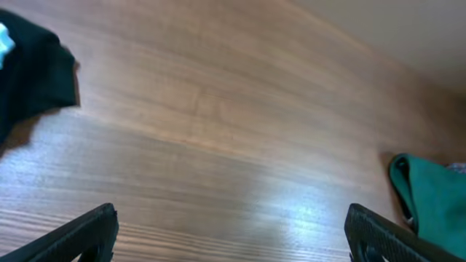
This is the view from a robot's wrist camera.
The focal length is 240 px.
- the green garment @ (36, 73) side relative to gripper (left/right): left
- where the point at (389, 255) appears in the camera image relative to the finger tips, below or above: below
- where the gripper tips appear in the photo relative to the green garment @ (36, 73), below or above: below
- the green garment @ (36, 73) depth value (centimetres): 26.8
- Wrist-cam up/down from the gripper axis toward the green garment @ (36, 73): up
